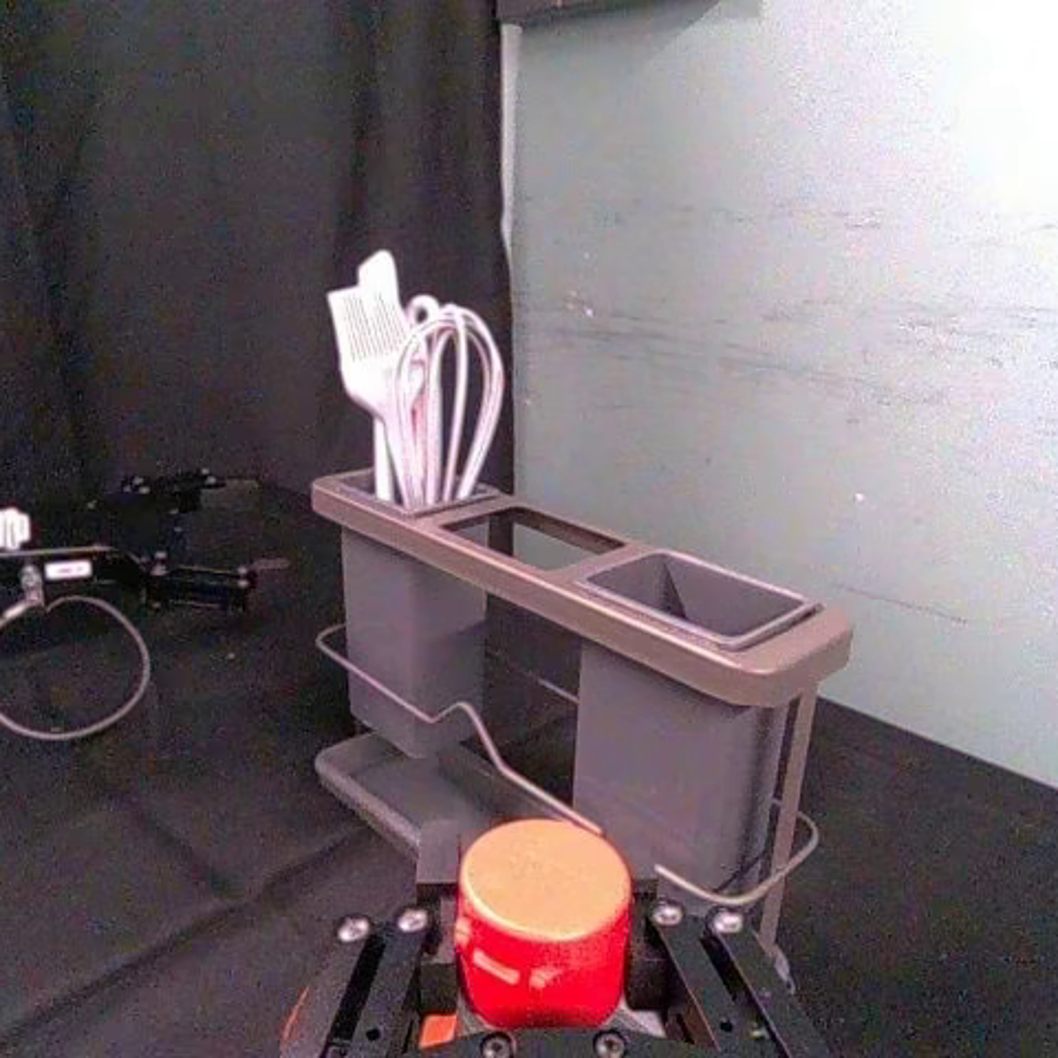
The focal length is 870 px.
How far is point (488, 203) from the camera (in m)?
0.963
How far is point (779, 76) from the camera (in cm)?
74.4
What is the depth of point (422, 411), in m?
0.384
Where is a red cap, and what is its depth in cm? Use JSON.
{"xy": [545, 922], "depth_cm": 12.2}
